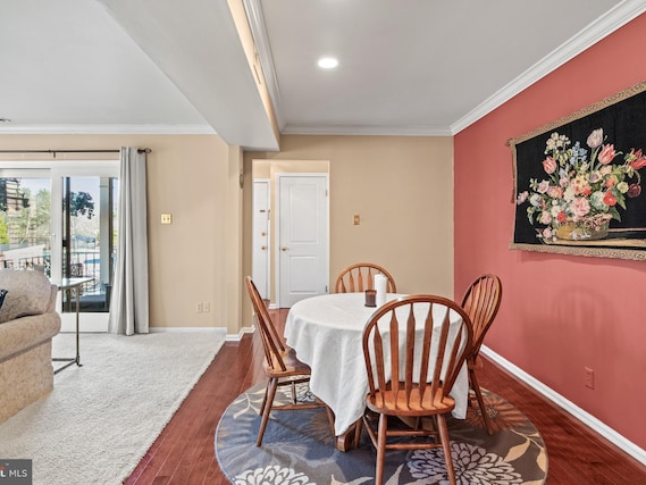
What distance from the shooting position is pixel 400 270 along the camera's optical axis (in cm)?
445

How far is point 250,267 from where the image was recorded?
4.46 meters

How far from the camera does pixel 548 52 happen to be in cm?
259

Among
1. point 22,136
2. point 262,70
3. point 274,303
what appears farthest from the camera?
point 274,303

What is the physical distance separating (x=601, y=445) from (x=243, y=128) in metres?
3.52

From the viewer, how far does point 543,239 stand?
108 inches

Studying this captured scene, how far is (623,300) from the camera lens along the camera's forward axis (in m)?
2.12

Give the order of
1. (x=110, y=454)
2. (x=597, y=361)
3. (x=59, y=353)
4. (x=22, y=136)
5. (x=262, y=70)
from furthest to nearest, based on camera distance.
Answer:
(x=22, y=136) > (x=59, y=353) > (x=262, y=70) > (x=597, y=361) > (x=110, y=454)

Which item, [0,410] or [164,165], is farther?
[164,165]

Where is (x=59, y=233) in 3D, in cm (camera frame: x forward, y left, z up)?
(423, 309, 11)

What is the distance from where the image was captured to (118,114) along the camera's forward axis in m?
3.84

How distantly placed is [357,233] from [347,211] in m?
0.28

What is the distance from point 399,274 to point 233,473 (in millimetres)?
3067

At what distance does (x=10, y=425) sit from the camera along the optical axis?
2.22 meters

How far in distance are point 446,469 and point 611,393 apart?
3.90 feet

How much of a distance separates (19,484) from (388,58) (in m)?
3.32

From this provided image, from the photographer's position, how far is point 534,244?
285 centimetres

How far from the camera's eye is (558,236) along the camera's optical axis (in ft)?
8.48

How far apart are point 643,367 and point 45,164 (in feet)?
18.6

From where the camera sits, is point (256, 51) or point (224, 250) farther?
point (224, 250)

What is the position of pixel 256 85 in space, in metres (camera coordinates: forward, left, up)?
(2.46, 0.45, 1.06)

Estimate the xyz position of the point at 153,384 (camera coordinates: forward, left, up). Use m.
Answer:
(2.88, 1.34, -1.13)
